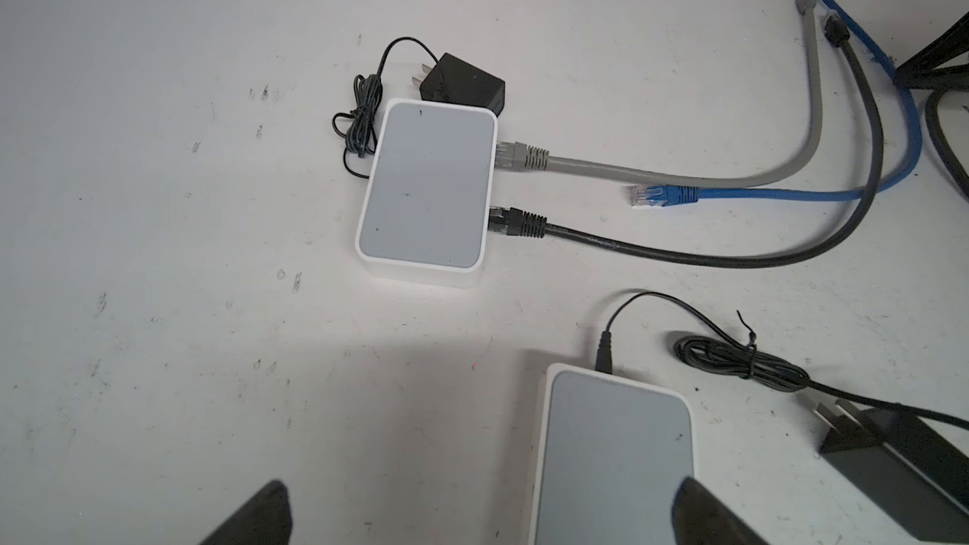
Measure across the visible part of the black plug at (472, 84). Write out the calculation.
True size ≈ 5.4 cm
Opposite edges: (426, 74), (504, 91)
Size in pixels = √((504 - 426)² + (91 - 74)²) = 80 px
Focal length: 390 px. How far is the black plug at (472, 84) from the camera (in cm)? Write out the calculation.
Distance from the camera = focal length × true size / size in pixels = 390 × 5.4 / 80 = 26.3 cm
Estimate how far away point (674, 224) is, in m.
0.257
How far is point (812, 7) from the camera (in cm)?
39.6
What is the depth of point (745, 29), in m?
0.369
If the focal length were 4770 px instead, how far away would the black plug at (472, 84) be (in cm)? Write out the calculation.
Distance from the camera = focal length × true size / size in pixels = 4770 × 5.4 / 80 = 322.0 cm
